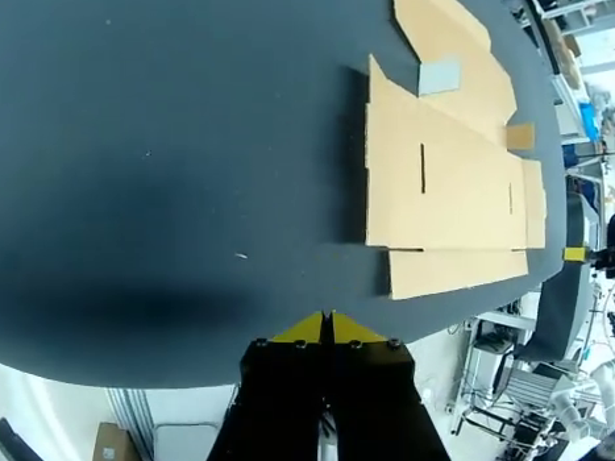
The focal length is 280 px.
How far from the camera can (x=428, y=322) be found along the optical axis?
0.23 meters

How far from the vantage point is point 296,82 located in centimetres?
16.7

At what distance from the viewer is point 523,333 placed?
1.33 meters

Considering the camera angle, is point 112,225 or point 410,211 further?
point 410,211

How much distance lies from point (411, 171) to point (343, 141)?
0.07 meters

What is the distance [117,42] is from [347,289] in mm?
228

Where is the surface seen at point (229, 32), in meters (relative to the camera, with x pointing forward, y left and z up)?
(0.145, 0.054, 0.130)

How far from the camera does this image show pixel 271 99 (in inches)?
6.30

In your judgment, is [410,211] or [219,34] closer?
[219,34]

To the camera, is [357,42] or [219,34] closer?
[219,34]

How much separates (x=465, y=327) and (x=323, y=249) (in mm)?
1752

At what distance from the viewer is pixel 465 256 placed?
0.25 metres

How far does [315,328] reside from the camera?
9.6 centimetres

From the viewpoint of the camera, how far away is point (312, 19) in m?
0.17

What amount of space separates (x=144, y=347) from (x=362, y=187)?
0.579 feet

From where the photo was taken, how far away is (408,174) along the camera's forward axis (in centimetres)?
21.1

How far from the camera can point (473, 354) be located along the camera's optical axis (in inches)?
54.60

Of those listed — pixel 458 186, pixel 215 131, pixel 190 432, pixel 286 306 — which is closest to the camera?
pixel 215 131

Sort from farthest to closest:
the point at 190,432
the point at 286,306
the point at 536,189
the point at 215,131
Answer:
1. the point at 190,432
2. the point at 536,189
3. the point at 286,306
4. the point at 215,131

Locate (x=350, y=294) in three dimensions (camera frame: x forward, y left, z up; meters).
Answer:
(0.188, -0.030, -0.045)

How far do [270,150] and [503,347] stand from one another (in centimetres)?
183.3

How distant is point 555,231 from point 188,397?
3.734ft

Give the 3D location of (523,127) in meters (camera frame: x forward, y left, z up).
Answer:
(0.275, -0.295, 0.140)
